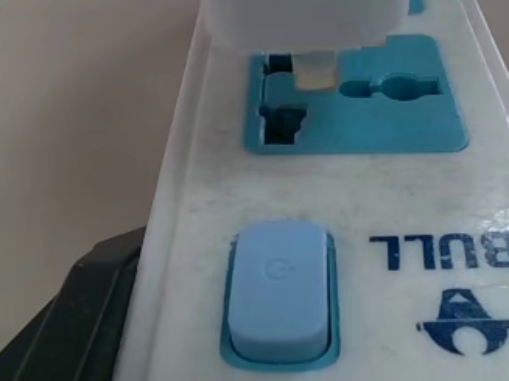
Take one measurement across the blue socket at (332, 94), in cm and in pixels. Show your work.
Actual size ≈ 3.2 cm
Endpoints: (249, 96), (452, 93)
Apparent size = √((452 - 249)² + (96 - 93)²) = 203 px
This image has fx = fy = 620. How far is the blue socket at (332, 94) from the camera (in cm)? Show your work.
Depth = focal length × actual size / apparent size = 620 × 3.2 / 203 = 9.8 cm
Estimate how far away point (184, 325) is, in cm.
6.6
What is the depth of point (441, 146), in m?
0.087
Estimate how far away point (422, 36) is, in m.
0.108
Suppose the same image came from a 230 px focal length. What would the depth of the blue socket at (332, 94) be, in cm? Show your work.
Depth = focal length × actual size / apparent size = 230 × 3.2 / 203 = 3.6 cm
